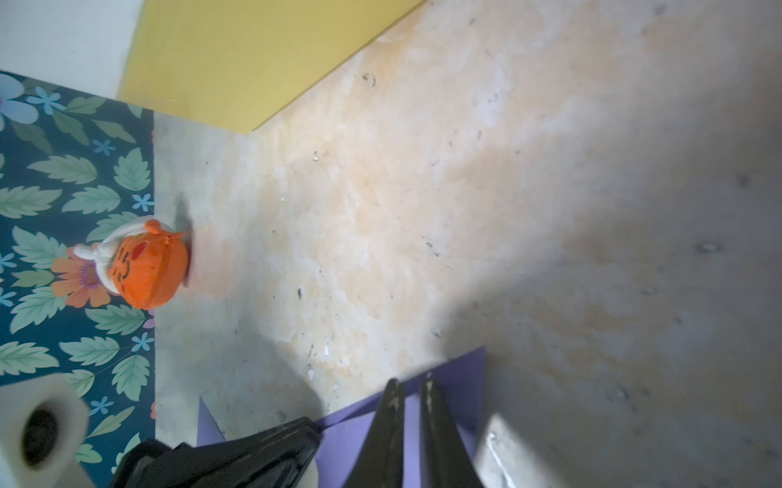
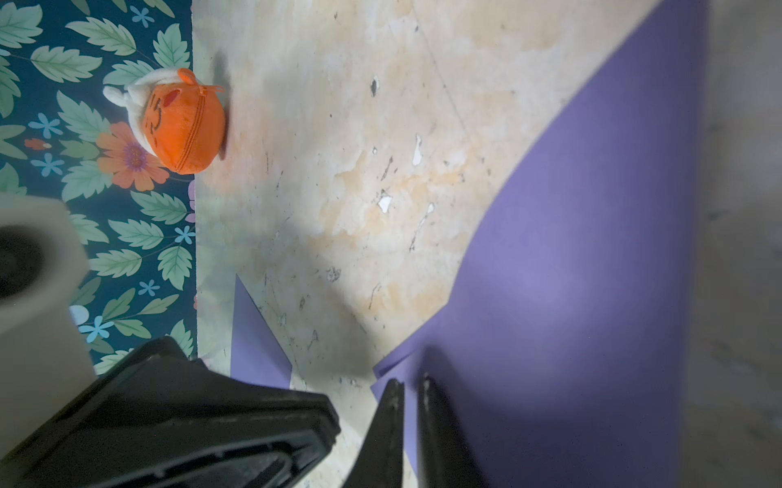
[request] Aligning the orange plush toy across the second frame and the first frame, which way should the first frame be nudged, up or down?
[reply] Up.
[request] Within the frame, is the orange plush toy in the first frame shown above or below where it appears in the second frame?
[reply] Below.
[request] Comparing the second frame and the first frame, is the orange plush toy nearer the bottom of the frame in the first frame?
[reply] Yes.
